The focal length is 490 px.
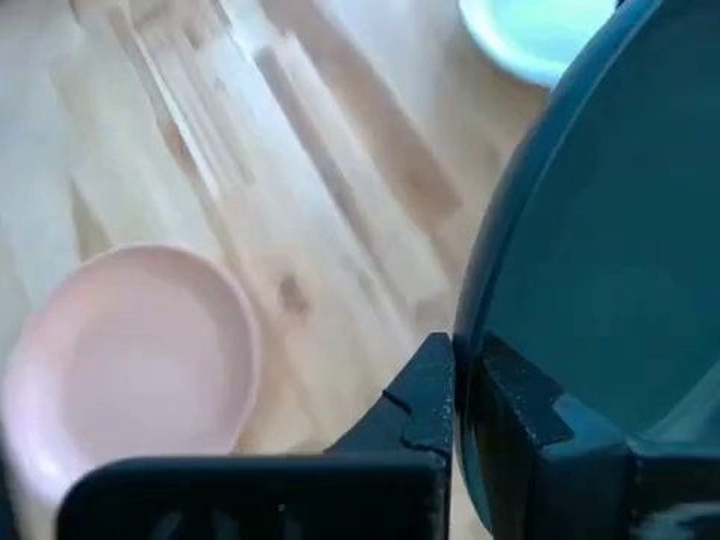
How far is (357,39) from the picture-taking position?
0.438m

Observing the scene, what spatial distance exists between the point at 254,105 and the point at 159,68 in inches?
4.29

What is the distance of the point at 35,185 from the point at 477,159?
1.300 feet

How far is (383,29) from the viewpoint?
0.435 m

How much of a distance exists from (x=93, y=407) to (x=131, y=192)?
180 millimetres

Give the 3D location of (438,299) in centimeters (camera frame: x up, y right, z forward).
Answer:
(-2.2, 6.0, 36.1)

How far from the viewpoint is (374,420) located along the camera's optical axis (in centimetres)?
6.6

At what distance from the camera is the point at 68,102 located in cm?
49.0

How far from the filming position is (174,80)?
18.50 inches

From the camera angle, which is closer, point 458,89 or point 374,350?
point 374,350

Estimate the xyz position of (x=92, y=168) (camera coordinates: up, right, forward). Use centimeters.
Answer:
(9.1, -23.8, 46.3)

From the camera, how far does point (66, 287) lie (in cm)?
40.7

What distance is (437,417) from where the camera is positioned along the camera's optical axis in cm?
6.6

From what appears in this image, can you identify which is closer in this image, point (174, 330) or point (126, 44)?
point (174, 330)

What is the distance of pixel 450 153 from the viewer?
39.0 centimetres

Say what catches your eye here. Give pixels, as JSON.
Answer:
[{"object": "dark teal plate", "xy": [677, 255]}]

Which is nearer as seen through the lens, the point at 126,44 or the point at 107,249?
the point at 107,249

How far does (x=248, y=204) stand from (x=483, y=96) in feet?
0.709
